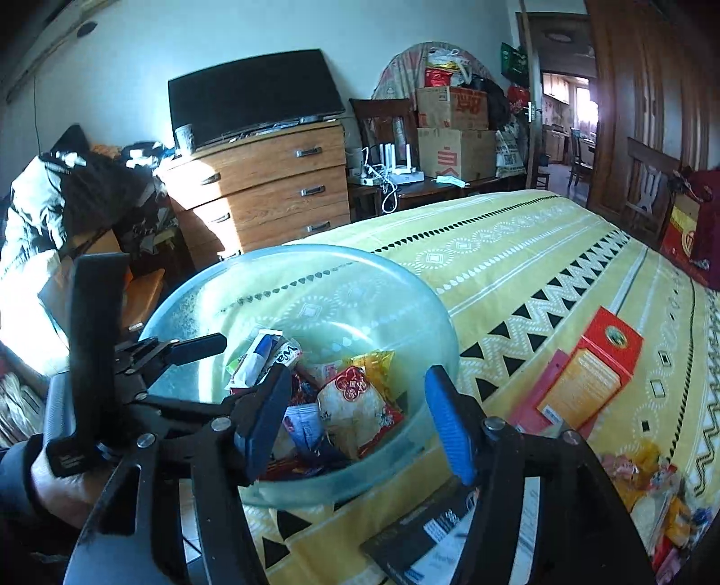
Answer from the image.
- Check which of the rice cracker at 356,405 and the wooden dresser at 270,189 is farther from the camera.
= wooden dresser
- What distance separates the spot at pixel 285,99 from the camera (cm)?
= 101.0
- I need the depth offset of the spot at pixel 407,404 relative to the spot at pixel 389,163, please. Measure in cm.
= -104.8
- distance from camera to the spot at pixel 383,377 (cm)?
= 32.2
